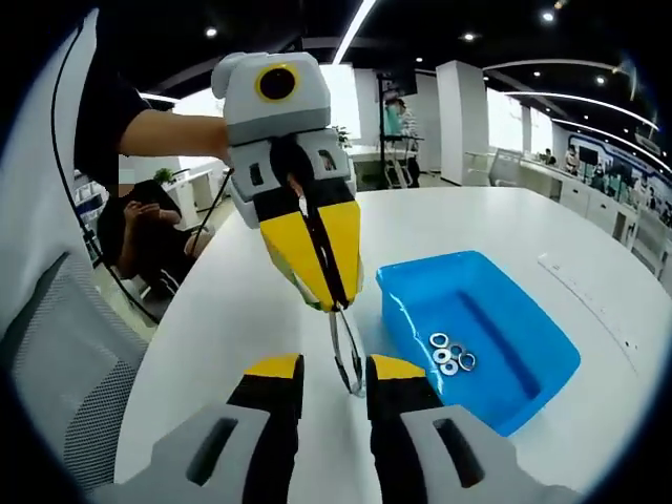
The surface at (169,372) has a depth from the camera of 15 cm.
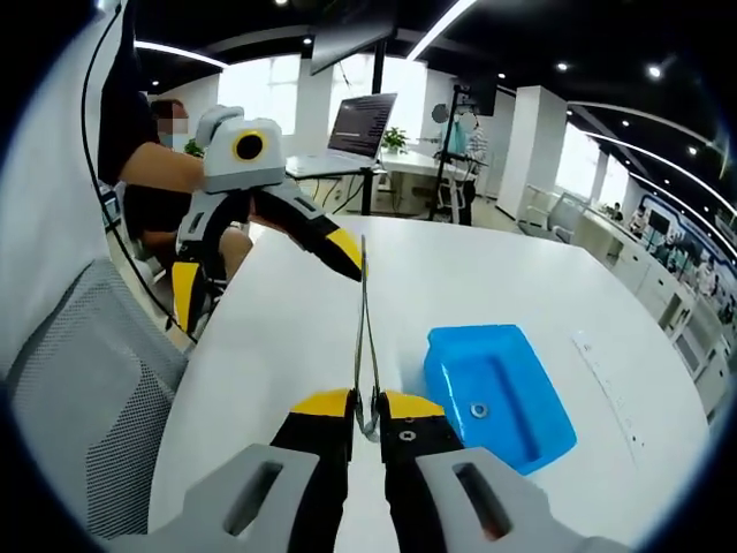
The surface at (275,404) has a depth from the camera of 20 cm.
